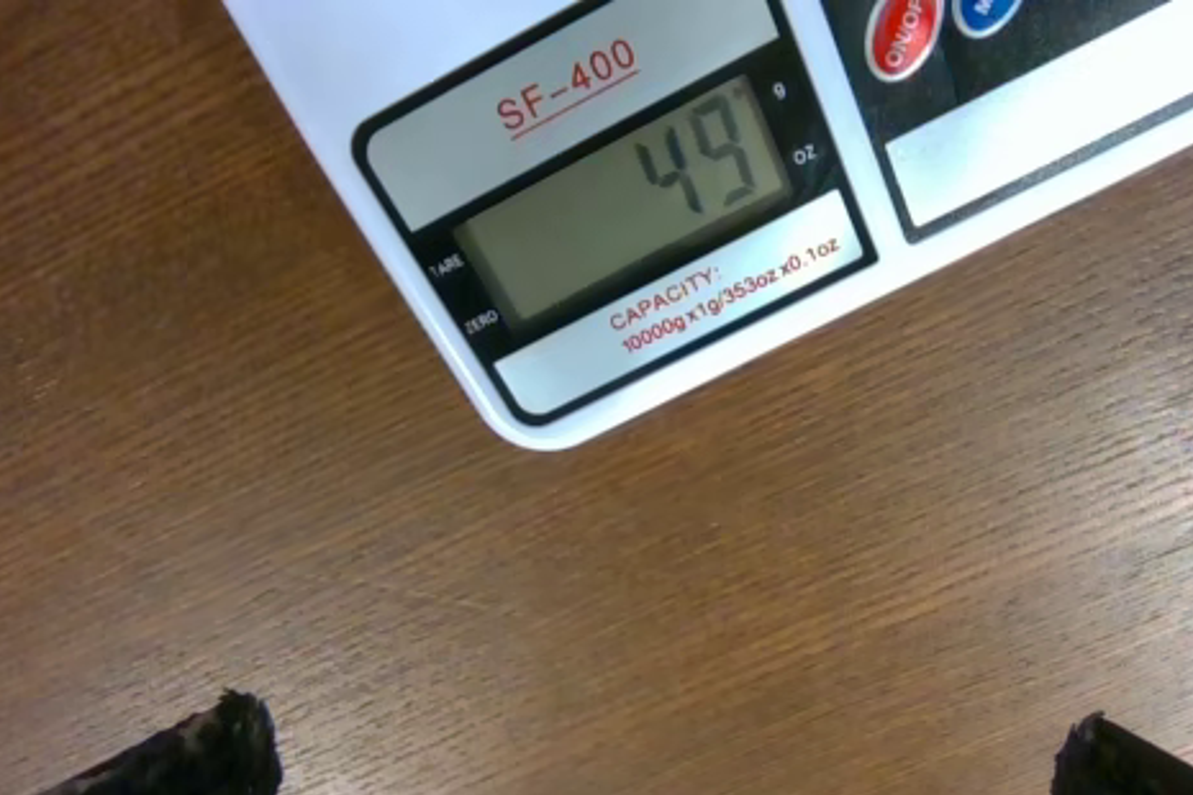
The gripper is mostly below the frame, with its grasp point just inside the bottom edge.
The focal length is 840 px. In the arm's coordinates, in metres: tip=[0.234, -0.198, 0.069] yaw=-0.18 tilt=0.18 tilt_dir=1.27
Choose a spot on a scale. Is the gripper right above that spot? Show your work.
Scale: at (647, 178)
Spot straight below the gripper: (672, 520)
Gap right in the image ≈ -0.004 m
Gap up in the image ≈ 0.066 m
Image right, in the arm's axes = (cos(yaw), sin(yaw)) = (cos(-0.18), sin(-0.18)) = (0.984, -0.179)
Image up, in the arm's axes = (-sin(yaw), cos(yaw)) = (0.179, 0.984)
Move = gap right × image right + gap up × image up = -0.004 × (0.984, -0.179) + 0.066 × (0.179, 0.984) = (0.008, 0.066) m
Target = tip + move = (0.234, -0.198) + (0.008, 0.066) = (0.242, -0.132) m
Distance to move = √(0.008² + 0.066²) = 0.066 m
Lined up (within 0.02 m)? 0.066 ≥ 0.02, so no
